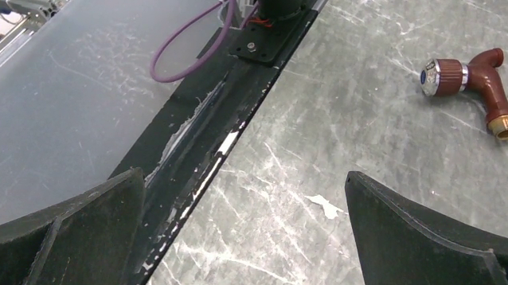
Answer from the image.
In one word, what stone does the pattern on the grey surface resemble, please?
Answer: Marble
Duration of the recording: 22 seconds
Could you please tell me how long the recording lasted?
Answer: The recording lasted 22 seconds.
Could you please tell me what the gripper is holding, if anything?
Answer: Nothing, it's empty
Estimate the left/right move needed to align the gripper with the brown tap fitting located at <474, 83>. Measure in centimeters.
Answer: right by 22.0
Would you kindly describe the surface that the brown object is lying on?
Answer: A grey, veined flat surface
